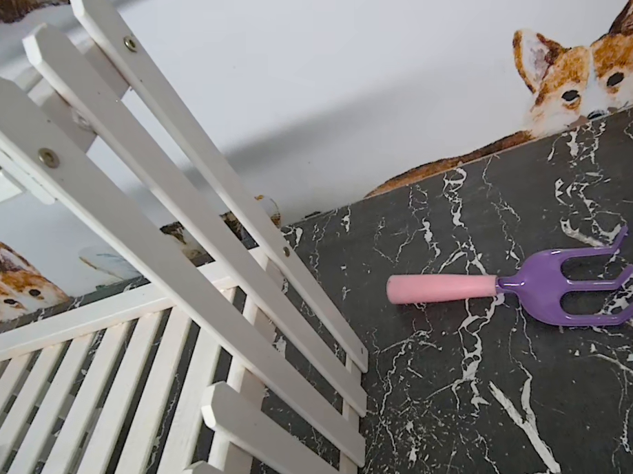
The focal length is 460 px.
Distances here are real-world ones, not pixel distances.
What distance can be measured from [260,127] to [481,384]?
37.5 centimetres

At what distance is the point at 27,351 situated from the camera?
1.439 feet

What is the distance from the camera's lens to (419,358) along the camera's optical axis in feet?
1.25

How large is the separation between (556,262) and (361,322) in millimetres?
188

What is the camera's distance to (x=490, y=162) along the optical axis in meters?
0.50

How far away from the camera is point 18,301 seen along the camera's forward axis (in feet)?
2.69

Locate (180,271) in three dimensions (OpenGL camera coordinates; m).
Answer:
(-0.059, -0.016, -0.232)

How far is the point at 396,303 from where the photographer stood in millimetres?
422

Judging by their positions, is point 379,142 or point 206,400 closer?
point 206,400

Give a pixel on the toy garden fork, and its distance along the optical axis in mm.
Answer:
(563, 289), 340 mm

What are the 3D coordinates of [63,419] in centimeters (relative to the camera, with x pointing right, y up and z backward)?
(-17.8, -12.7, -37.6)

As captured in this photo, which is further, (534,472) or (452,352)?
(452,352)

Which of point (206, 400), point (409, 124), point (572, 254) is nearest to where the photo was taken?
point (206, 400)

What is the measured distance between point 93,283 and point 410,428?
593mm

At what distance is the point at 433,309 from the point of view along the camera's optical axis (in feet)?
1.33

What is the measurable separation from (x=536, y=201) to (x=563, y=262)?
8.3 cm

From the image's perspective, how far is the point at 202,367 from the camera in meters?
0.31

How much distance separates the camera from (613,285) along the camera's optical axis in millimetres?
320
